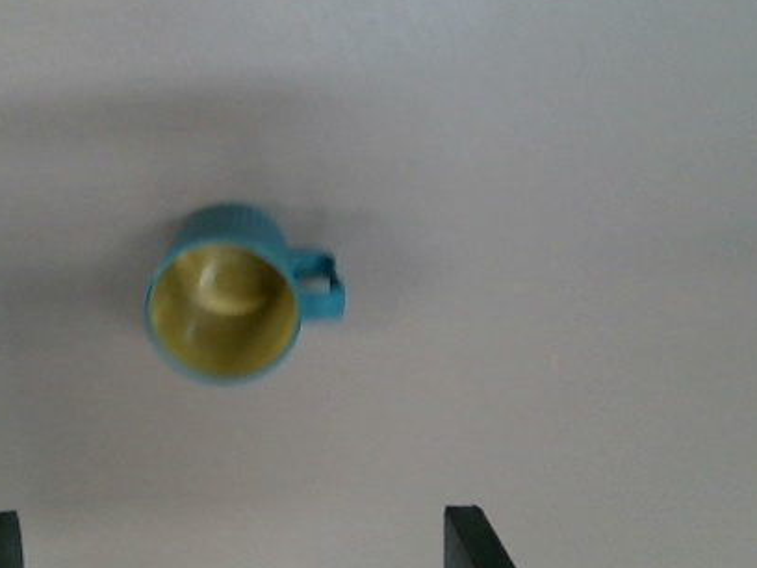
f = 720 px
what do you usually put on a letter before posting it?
a stamp

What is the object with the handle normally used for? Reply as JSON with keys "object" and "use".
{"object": "mug", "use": "holding drinks"}

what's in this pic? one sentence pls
A teal mug with a yellow inside on a plain light grey surface, with two dark gripper tips at the bottom edge.

Distance from the end of the fingers to the cup at pixel column 223, row 316, please. Use inches.
12.0 in

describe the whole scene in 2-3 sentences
A blue-green mug with a yellow interior is on a plain pale surface, its handle pointing right and soft shadows around it. The rest of the surface is empty. Two dark tips, likely the gripper's fingers, show along the bottom edge.

